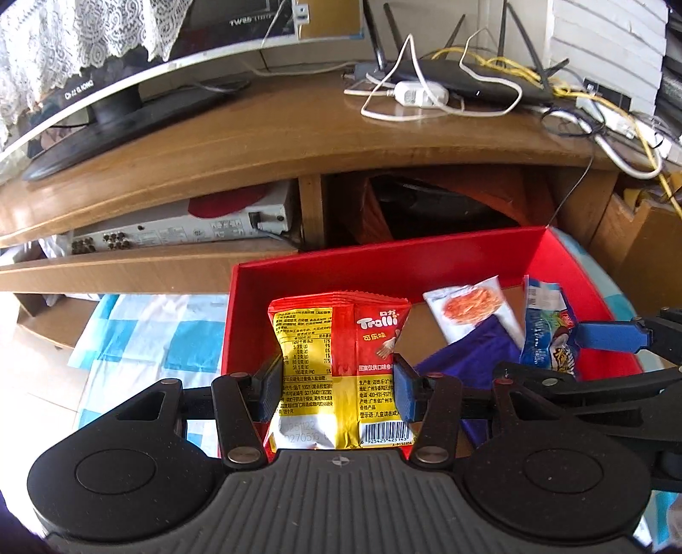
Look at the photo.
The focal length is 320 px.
est. distance the red box at (x=383, y=264) to the trolli bag at (x=341, y=370) = 132 mm
est. distance the blue bag at (x=545, y=328) to pixel (x=111, y=117) = 699 mm
est. distance pixel (x=501, y=275) to pixel (x=394, y=289) = 111 mm
est. distance pixel (x=146, y=337) to pixel (x=368, y=195) = 272 mm
est. distance pixel (x=136, y=223) to pixel (x=580, y=364) = 469 mm
farther from viewpoint the trolli bag at (x=341, y=370) vs pixel (x=368, y=195) = pixel (x=368, y=195)
viewer distance to pixel (x=501, y=275) = 281 mm
